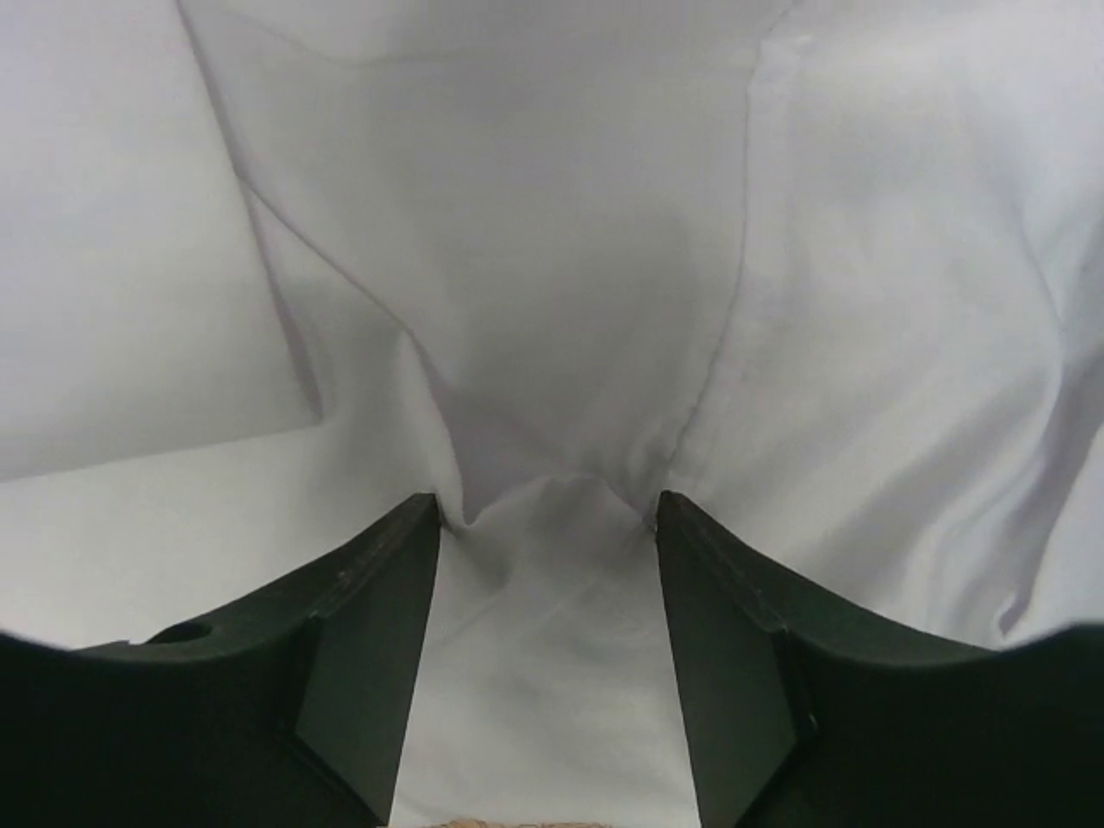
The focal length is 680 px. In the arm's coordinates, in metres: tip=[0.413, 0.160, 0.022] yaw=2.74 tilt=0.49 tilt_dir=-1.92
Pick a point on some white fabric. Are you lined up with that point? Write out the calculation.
White fabric: at (570, 257)
Going straight down, the gripper lands at: (547, 496)
Gap right in the picture ≈ 0.005 m
Gap up in the picture ≈ 0.053 m
Picture right, in the arm's axes = (cos(yaw), sin(yaw)) = (cos(2.74), sin(2.74)) = (-0.920, 0.391)
Picture up, in the arm's axes = (-sin(yaw), cos(yaw)) = (-0.391, -0.920)
Move = gap right × picture right + gap up × picture up = 0.005 × (-0.920, 0.391) + 0.053 × (-0.391, -0.920) = (-0.025, -0.047) m
Target = tip + move = (0.413, 0.160) + (-0.025, -0.047) = (0.388, 0.113) m
Distance to move = √((-0.025)² + (-0.047)²) = 0.053 m
Lined up (within 0.02 m)? 0.053 ≥ 0.02, so no
